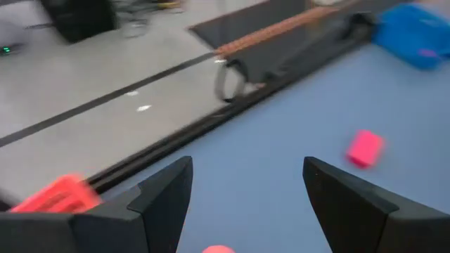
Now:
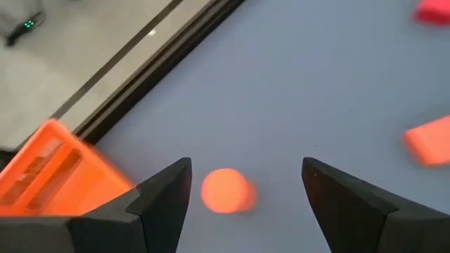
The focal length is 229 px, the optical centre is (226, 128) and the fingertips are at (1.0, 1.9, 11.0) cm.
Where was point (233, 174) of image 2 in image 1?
[225, 249]
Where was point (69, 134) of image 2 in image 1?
[78, 185]
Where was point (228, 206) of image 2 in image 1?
out of view
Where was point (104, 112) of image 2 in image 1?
[109, 176]
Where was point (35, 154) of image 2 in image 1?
[48, 197]
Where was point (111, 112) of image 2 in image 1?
[117, 176]
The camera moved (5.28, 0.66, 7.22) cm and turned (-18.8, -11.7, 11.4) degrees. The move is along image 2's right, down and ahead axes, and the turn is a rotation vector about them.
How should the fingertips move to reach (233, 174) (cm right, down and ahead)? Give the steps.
Same point in image 1: (225, 249)
Lens distortion: small
With the camera's turn undone = (225, 249) rotated by (18.8, 11.7, -11.4) degrees = (285, 160)
Parallax in x = 285 - 233 = 52 px
Pixels from centre = 285 - 226 = 59 px
Depth = (focal length * move right - pixels from centre * move ahead) / parallax = (229 * 5.28 - 59 * 7.22) / 52 = (1209.12 - 425.98) / 52 = 783.14 / 52 = 15.1 cm
Right of the camera = (x - centre x) * depth / focal length = (233 - 226) * 15.1 / 229 = 0.5 cm
Down from the camera = (y - centre y) * depth / focal length = (174 - 128) * 15.1 / 229 = 3.0 cm
From the fingertips = (right, down, depth) - fingertips = (0.5, 3.0, 15.1) - (1.0, 1.9, 11.0) = (-0.5, 1.1, 4.1) cm
Is that point where the fingertips would close? no
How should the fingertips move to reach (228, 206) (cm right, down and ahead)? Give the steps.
Same point in image 1: out of view, so can't triangulate
Depth ~ 14.9 cm
Right of the camera = (x - centre x) * depth / focal length = (228 - 226) * 14.9 / 229 = 0.1 cm
Down from the camera = (y - centre y) * depth / focal length = (206 - 128) * 14.9 / 229 = 5.1 cm
From the fingertips = (right, down, depth) - fingertips = (0.1, 5.1, 14.9) - (1.0, 1.9, 11.0) = (-0.9, 3.2, 3.9) cm
Is that point where the fingertips would close? no
